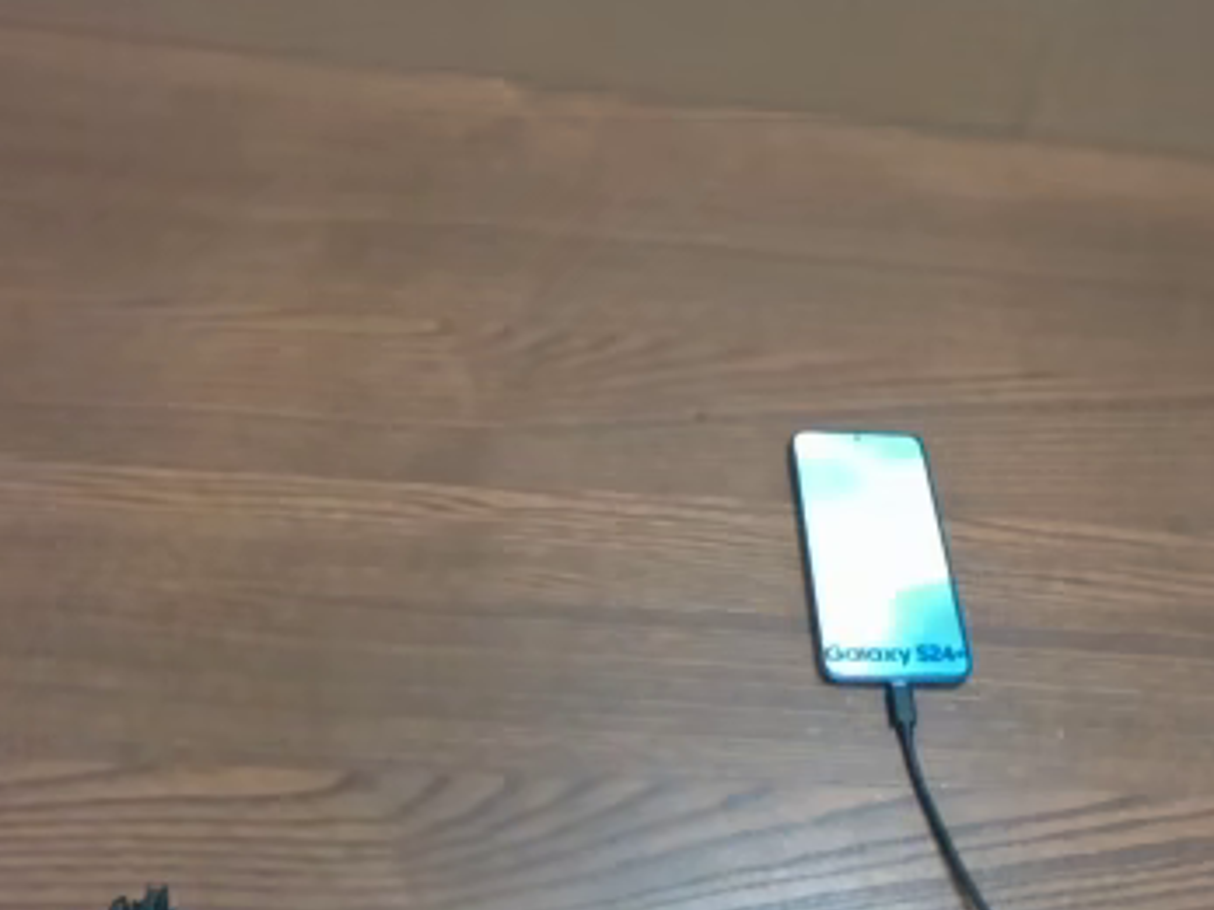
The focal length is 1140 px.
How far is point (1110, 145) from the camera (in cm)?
86.3
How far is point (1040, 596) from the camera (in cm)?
59.7
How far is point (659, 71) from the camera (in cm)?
80.1
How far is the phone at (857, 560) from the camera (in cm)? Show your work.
True span: about 7.7 cm
Endpoints: (805, 567), (947, 549)
Span in pixels = sqrt((947 - 805)^2 + (567 - 549)^2) = 143 px
Distance = focal length * true span / span in pixels = 1140 * 7.7 / 143 = 61.4 cm
